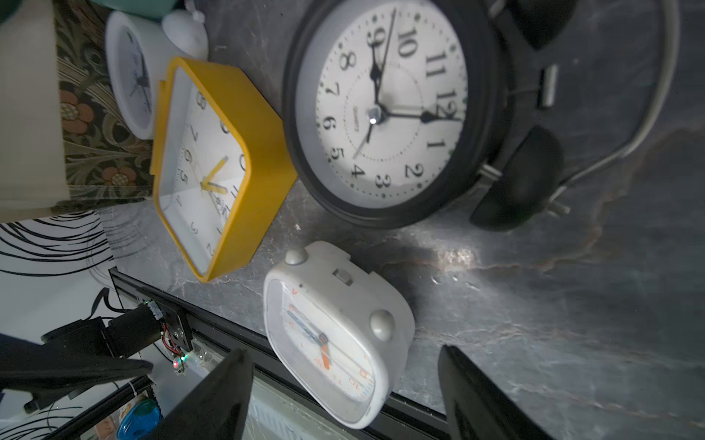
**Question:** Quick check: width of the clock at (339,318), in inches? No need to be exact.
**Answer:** 3

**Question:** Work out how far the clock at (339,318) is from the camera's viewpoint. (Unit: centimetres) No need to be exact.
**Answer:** 12

